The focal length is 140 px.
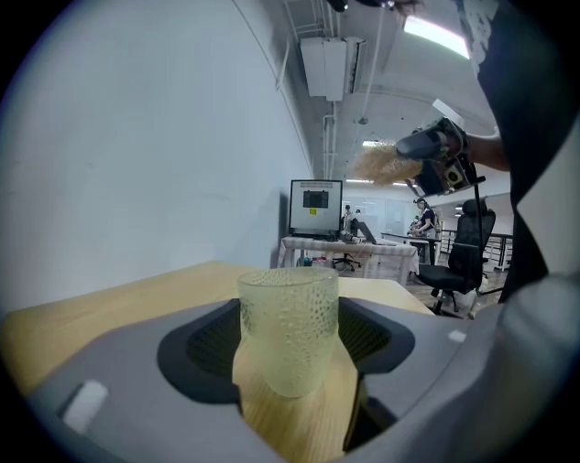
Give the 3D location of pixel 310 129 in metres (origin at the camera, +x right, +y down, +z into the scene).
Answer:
(0.481, -2.435, 2.831)

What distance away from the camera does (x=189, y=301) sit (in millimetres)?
214

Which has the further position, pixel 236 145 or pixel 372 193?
pixel 372 193

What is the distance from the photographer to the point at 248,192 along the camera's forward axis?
0.706 meters

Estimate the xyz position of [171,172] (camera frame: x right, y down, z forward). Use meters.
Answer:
(-0.331, -0.166, 0.299)

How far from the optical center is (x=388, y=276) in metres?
2.329

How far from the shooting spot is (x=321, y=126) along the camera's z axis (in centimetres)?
279.6

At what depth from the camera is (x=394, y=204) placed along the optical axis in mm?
4206

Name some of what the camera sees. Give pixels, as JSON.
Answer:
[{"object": "cup", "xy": [287, 327]}]

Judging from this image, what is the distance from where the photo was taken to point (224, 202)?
533mm

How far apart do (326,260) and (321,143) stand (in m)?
3.113

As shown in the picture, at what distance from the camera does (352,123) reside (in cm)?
272.4

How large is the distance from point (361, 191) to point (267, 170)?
4.697 metres

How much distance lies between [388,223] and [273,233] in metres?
4.916

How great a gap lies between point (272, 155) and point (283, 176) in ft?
0.994

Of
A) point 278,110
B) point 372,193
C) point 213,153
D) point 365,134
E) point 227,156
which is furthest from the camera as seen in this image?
point 372,193

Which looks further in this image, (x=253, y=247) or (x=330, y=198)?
(x=330, y=198)

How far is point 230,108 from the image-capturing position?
1.530 ft
